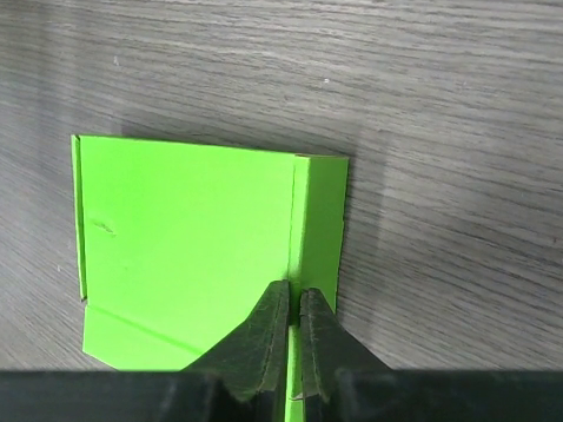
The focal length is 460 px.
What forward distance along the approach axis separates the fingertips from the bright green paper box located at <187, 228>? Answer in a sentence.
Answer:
Along the gripper's pointing direction, the bright green paper box located at <187, 228> lies ahead of the fingertips by 2.9 cm.
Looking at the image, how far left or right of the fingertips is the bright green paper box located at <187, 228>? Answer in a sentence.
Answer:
Compared with the fingertips, the bright green paper box located at <187, 228> sits off to the side by 4.0 cm to the left.
